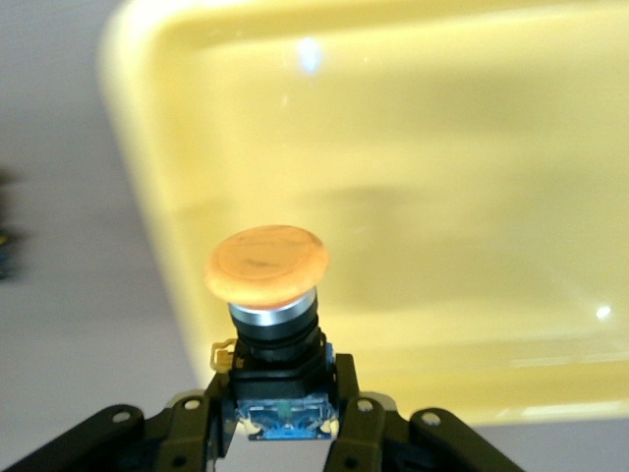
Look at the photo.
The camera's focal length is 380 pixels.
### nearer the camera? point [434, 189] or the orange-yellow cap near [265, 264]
orange-yellow cap near [265, 264]

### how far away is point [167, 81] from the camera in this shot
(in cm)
16.4

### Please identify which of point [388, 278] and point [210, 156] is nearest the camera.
point [210, 156]

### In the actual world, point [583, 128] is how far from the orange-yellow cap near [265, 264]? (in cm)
18.2

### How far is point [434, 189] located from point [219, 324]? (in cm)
14.2

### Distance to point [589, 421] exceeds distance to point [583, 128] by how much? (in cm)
10.0

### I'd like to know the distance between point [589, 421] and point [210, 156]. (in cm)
33.9

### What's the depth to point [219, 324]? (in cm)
21.6

